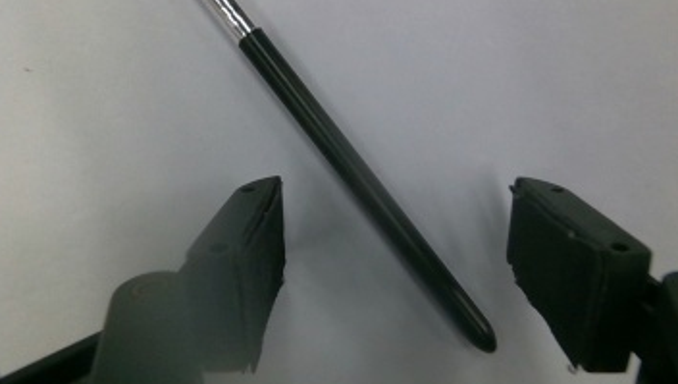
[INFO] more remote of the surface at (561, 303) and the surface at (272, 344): The surface at (272, 344)
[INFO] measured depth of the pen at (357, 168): 110 mm
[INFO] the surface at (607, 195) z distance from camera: 111 mm
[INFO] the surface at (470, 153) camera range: 111 mm
